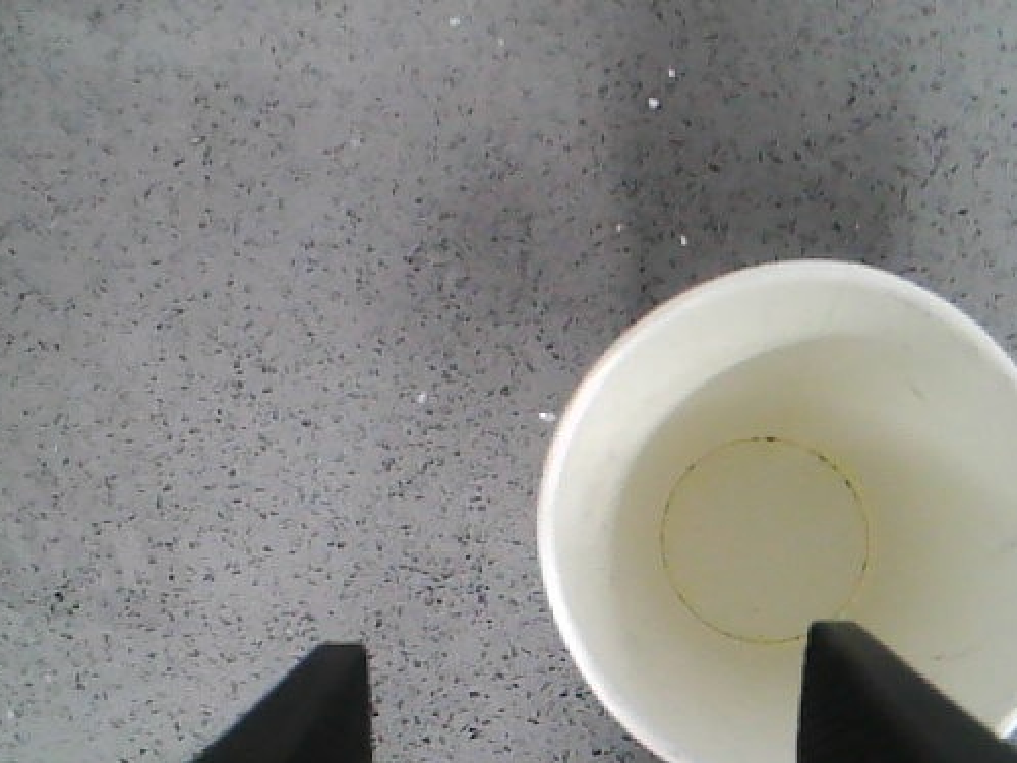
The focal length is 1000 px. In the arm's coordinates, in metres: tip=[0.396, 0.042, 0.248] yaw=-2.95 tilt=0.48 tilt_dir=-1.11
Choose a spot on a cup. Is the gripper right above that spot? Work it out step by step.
Cup: at (804, 446)
Going straight down, the gripper lands at: (621, 635)
Offset right in the image ≈ 0.045 m
Offset up in the image ≈ 0.043 m
Image right, in the arm's axes = (cos(yaw), sin(yaw)) = (cos(-2.95), sin(-2.95)) = (-0.982, -0.190)
Image up, in the arm's axes = (-sin(yaw), cos(yaw)) = (0.190, -0.982)
Move = offset right × image right + offset up × image up = 0.045 × (-0.982, -0.190) + 0.043 × (0.190, -0.982) = (-0.036, -0.051) m
Goal = tip + move = (0.396, 0.042) + (-0.036, -0.051) = (0.360, -0.009) m
Distance to move = √((-0.036)² + (-0.051)²) = 0.062 m
Lined up (within 0.02 m)? 0.062 ≥ 0.02, so no
